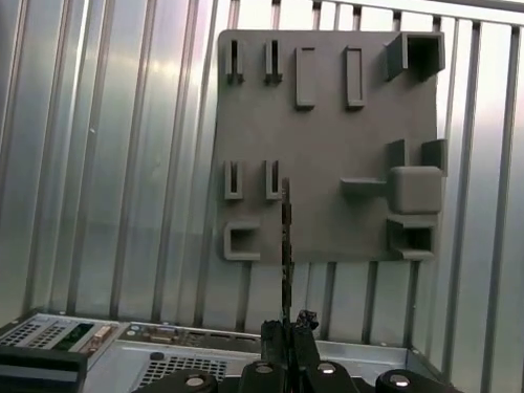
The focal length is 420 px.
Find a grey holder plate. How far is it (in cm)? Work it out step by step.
Pixel: (327, 110)
Endpoints: (215, 146), (443, 148)
Size in the image = sqrt((443 - 215)**2 + (148 - 146)**2) = 228 px
Real size ~ 20.2 cm
Depth = focal length * real size / size in the image = 420 * 20.2 / 228 = 37.2 cm
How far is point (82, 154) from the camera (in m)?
0.388
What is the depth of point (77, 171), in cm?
38.7
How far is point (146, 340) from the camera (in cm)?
33.9
